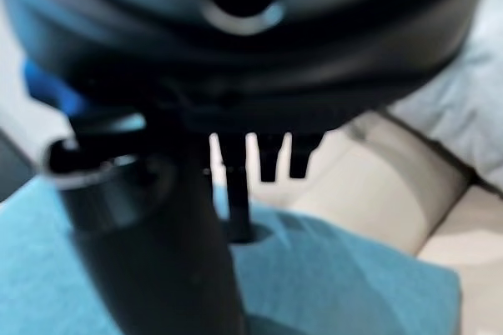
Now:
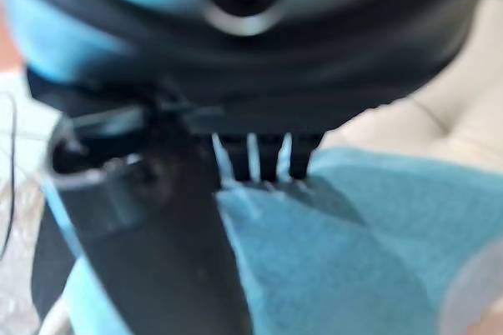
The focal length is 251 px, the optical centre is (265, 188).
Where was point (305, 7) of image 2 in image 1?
on the gripper
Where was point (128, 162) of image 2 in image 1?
moved
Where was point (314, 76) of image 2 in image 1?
on the gripper
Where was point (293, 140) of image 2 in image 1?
on the gripper
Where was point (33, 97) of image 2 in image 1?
on the gripper
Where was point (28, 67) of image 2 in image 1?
on the gripper
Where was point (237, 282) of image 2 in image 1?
on the gripper
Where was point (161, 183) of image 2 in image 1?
on the gripper
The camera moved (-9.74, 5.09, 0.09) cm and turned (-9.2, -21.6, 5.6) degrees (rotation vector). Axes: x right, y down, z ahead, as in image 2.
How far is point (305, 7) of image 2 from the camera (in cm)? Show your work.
Same point in image 1: it moves with the camera, so can't triangulate
Depth by eye: about 4.0 cm
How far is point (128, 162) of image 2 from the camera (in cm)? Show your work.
Same point in image 1: it moved, so can't triangulate
Depth by eye: about 5.8 cm
